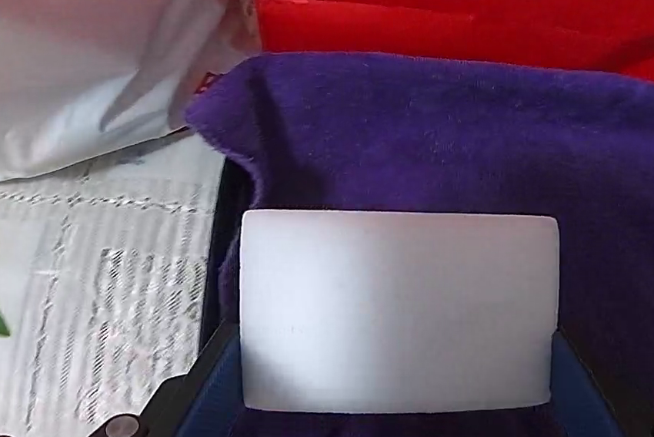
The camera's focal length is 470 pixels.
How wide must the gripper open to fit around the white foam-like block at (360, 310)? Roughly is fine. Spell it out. five centimetres
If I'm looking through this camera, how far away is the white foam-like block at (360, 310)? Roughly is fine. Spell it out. eleven centimetres
